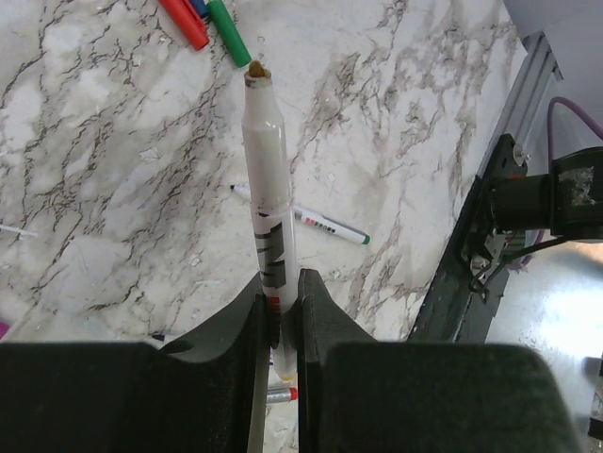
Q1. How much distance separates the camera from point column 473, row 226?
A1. about 16.3 inches

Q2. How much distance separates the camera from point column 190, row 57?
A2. about 9.2 inches

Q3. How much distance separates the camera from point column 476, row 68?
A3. about 17.5 inches

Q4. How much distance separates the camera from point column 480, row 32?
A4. about 17.9 inches

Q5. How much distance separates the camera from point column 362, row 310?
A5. about 12.5 inches

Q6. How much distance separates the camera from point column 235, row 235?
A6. about 9.8 inches

